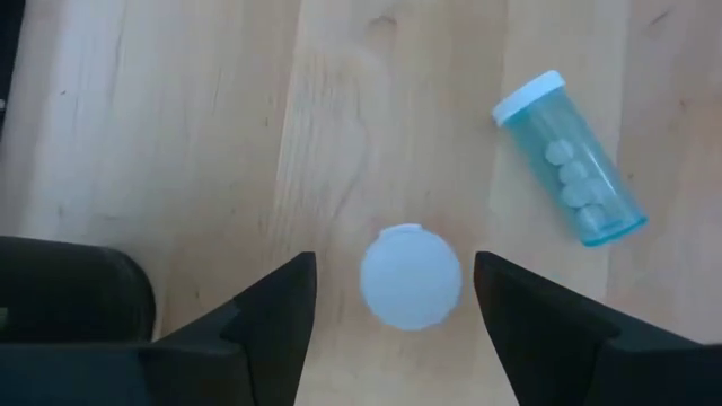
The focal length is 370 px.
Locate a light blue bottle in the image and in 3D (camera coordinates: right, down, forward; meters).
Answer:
[570,159], at (0.073, -0.016, 0.128)

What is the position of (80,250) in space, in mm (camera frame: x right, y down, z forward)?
(-120, 19, 153)

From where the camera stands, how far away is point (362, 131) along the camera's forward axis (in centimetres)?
16.1

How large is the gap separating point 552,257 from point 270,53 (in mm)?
153

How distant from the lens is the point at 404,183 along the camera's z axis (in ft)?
0.51

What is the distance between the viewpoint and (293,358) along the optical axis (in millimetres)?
84

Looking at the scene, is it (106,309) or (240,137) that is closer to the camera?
(106,309)

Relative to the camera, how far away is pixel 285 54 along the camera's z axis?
0.558 ft

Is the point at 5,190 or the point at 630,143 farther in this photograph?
the point at 5,190

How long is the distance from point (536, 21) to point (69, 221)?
0.24 m

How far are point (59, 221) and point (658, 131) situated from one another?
0.904 ft

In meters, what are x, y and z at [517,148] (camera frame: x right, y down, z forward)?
(0.063, -0.024, 0.149)

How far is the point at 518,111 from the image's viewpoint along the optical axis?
0.13 meters

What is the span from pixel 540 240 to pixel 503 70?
7.2 centimetres

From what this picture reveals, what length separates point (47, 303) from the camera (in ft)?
0.39

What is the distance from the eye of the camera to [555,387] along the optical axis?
0.07 m

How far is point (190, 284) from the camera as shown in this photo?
169 millimetres

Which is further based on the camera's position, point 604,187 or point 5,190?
point 5,190
